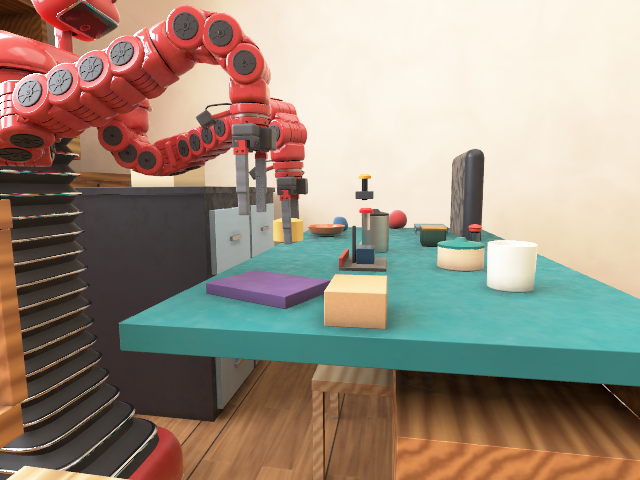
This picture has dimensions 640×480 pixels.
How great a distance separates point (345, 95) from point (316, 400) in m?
1.861

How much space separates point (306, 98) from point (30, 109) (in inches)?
80.73

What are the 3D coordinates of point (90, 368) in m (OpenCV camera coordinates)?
(-0.699, 0.391, 1.215)

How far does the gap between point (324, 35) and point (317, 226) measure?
1.302 metres

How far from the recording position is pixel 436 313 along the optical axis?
717mm

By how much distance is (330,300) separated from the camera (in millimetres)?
646

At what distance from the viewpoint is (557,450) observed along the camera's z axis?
631mm

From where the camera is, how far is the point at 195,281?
1690mm

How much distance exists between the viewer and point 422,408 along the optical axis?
75.5 centimetres

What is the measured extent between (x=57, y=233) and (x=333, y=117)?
1805 mm

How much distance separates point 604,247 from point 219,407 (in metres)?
2.313

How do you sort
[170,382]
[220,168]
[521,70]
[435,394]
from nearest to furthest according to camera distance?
[435,394]
[170,382]
[521,70]
[220,168]

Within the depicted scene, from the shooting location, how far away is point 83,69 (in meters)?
0.652

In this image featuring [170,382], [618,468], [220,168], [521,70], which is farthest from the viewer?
[220,168]

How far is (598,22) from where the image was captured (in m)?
2.218

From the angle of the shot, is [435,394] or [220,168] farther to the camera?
[220,168]

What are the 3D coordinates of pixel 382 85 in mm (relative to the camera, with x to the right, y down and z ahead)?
(385, -952, 2458)

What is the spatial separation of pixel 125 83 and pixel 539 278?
3.249ft

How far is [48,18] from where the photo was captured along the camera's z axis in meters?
0.932

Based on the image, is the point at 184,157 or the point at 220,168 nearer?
the point at 184,157

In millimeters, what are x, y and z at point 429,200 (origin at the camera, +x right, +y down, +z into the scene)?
(684, -247, 2494)

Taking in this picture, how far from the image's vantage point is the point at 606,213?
2.329m

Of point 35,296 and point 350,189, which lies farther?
point 350,189
